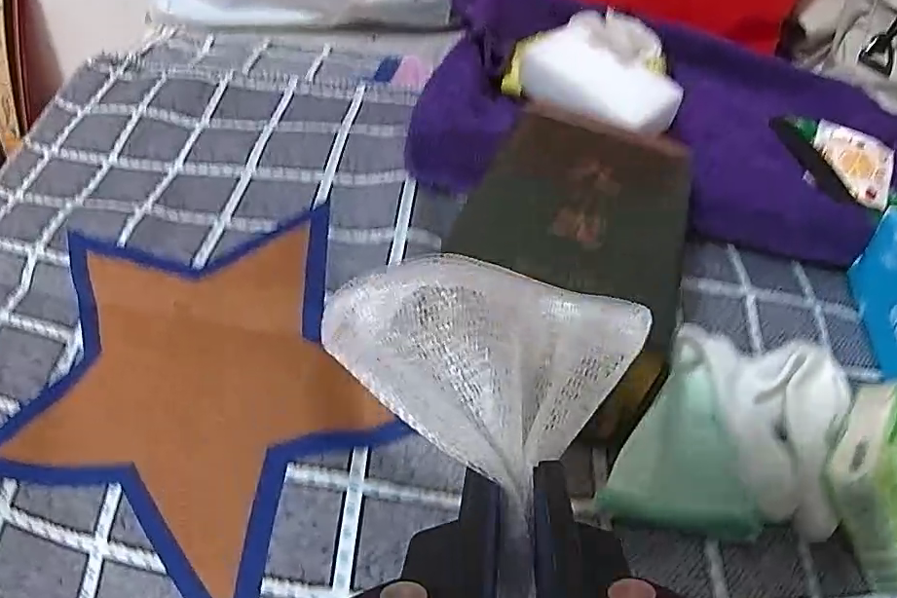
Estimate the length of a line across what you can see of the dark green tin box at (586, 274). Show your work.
True size ≈ 7.8 cm
Opposite edges: (444, 238), (681, 299)
Size in pixels = √((681 - 444)² + (299 - 238)²) = 245 px
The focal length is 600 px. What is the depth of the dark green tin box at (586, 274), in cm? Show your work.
Distance from the camera = focal length × true size / size in pixels = 600 × 7.8 / 245 = 19.1 cm
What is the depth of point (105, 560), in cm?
15.2
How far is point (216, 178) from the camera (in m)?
0.267
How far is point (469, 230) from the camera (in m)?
0.188
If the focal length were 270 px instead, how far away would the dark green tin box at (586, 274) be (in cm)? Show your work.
Distance from the camera = focal length × true size / size in pixels = 270 × 7.8 / 245 = 8.6 cm
